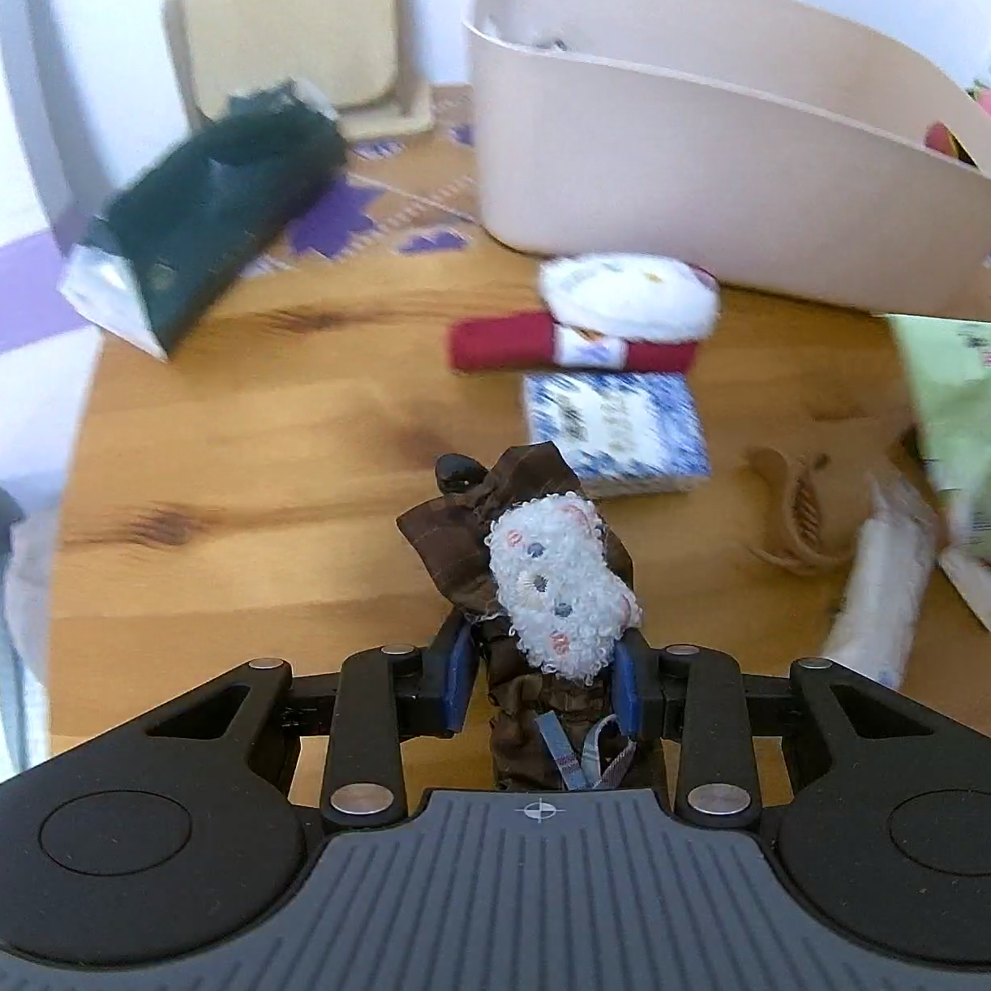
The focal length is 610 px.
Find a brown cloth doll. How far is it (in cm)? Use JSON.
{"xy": [446, 527], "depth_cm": 14.1}
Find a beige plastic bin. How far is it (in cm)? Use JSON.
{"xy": [739, 131], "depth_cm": 19.9}
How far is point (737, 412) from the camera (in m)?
0.263
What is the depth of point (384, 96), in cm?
32.7
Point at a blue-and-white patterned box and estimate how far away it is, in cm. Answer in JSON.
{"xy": [626, 432], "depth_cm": 22.8}
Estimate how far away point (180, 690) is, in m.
0.184
